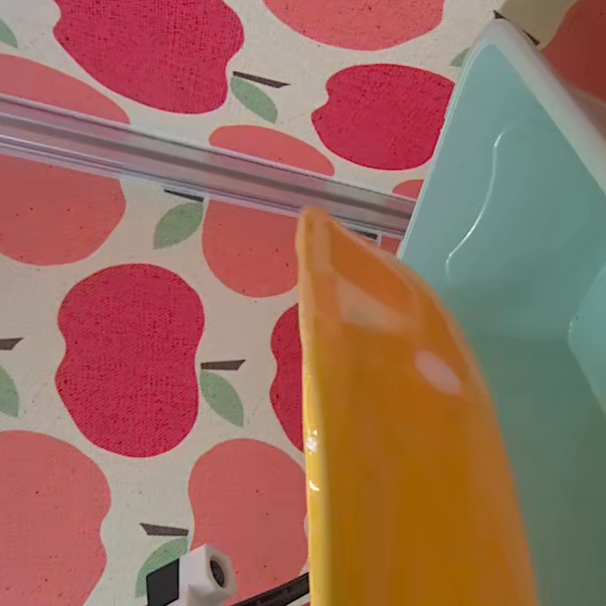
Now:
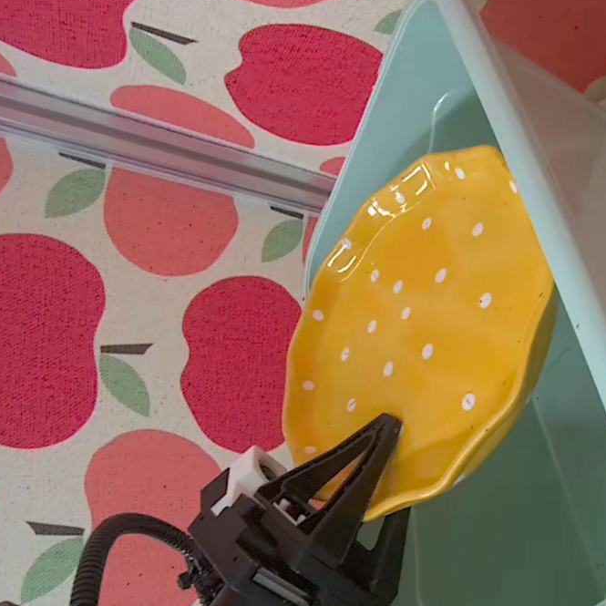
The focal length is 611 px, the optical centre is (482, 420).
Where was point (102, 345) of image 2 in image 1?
[202, 362]
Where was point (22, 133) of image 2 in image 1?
[134, 174]
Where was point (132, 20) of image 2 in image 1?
[234, 70]
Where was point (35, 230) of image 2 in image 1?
[144, 260]
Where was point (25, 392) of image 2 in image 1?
[138, 406]
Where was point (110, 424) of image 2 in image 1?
[209, 434]
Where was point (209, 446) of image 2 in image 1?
[295, 453]
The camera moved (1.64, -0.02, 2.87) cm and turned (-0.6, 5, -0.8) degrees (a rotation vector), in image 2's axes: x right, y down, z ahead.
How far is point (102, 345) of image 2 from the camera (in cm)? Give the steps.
Same point in image 1: (202, 362)
Lens distortion: small
Corrected for the turn = (202, 362) rotated by (0.6, -5, 0.8) degrees = (135, 348)
Parallax in x = 135 − 102 = 33 px
Pixels from centre = 135 − 482 = -347 px
Depth = (focal length × move right − pixels from centre × move ahead) / parallax = (611 × 1.64 − (-347) × 2.87) / 33 = (1002.04 − (-995.89)) / 33 = 1997.93 / 33 = 60.5 cm
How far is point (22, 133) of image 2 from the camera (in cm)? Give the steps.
Same point in image 1: (134, 174)
Lens distortion: small, but non-square pixels can throw off triangulation
Estimated depth ≈ 56.6 cm
